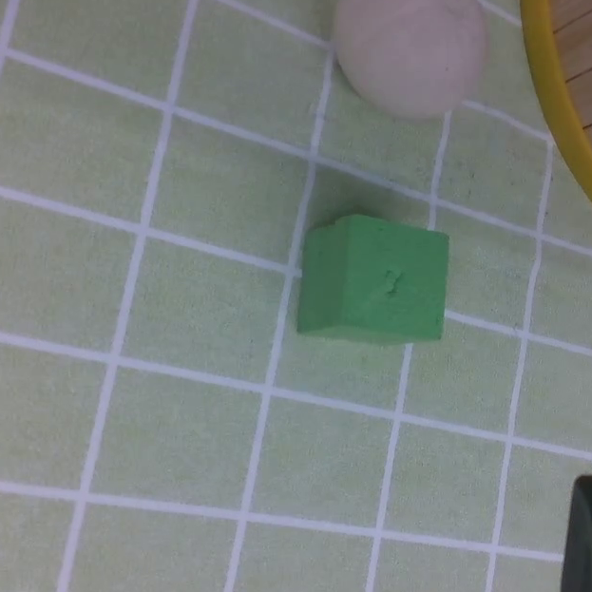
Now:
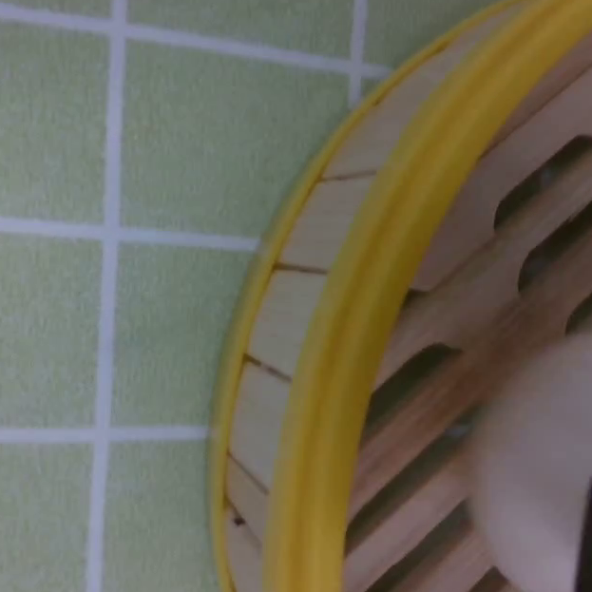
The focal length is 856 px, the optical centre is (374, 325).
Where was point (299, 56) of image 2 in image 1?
out of view
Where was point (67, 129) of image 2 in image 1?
out of view
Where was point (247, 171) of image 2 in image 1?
out of view
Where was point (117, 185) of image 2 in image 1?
out of view
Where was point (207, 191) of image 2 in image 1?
out of view
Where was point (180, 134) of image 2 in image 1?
out of view
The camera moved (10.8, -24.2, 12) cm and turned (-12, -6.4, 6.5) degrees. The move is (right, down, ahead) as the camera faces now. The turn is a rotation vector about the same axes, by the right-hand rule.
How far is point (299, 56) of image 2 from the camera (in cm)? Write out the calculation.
Match in image 1: out of view, so can't triangulate
Estimated depth ≈ 17.9 cm
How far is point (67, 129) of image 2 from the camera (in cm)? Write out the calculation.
Match in image 1: out of view, so can't triangulate
Estimated depth ≈ 16.4 cm
